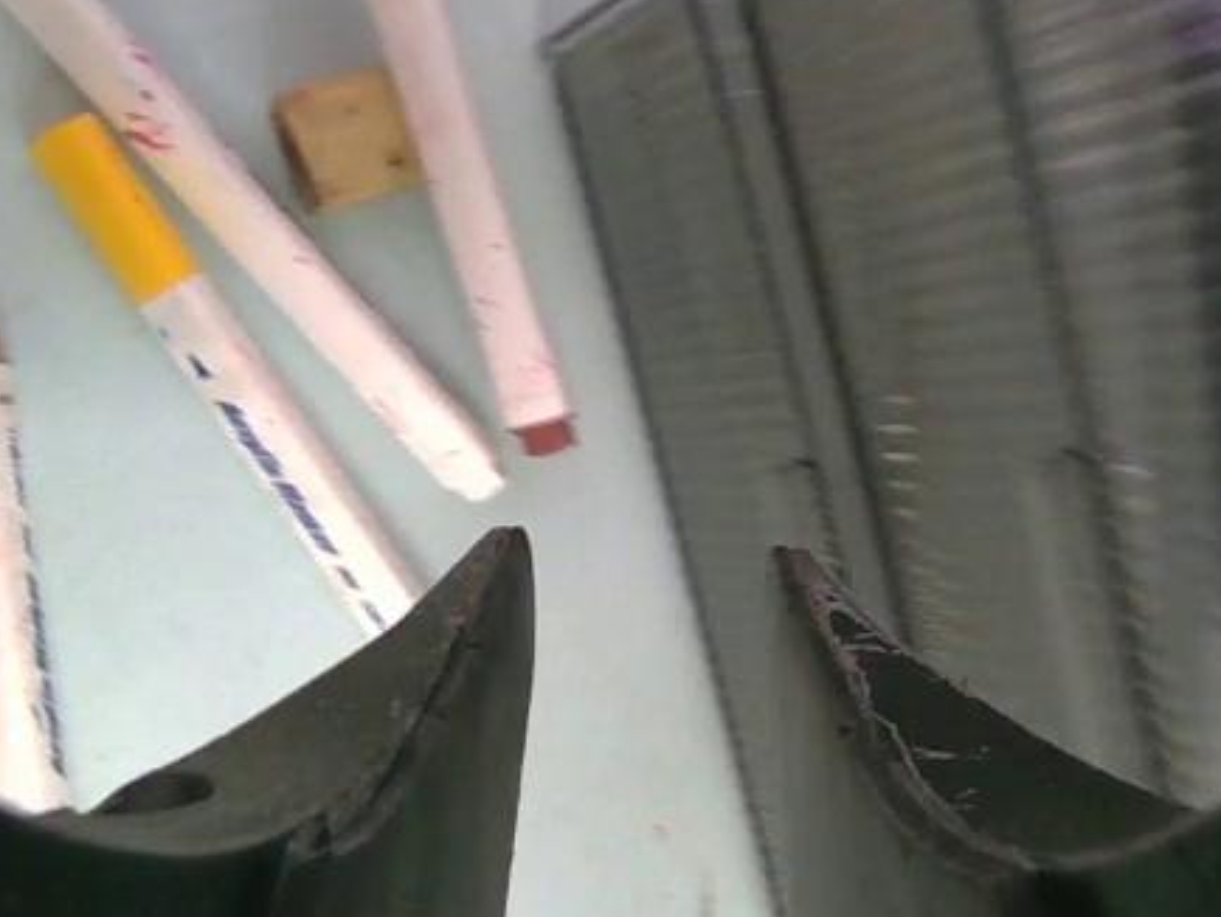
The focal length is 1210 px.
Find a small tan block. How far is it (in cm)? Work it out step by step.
Location: (347, 139)
Opposite edges: (326, 79), (364, 203)
Span in the image = √((364 − 326)² + (203 − 79)²) = 130 px
Real span ≈ 2.2 cm
Distance = focal length × real span ÷ span in the image = 1210 × 2.2 ÷ 130 = 20.5 cm
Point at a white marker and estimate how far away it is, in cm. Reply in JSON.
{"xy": [234, 203], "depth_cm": 20.4}
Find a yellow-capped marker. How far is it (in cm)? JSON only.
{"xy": [220, 369], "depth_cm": 20.3}
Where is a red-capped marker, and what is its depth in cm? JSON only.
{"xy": [431, 91], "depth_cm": 21.2}
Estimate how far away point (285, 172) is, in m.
0.219
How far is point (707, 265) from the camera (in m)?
0.221
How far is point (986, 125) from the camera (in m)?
0.172
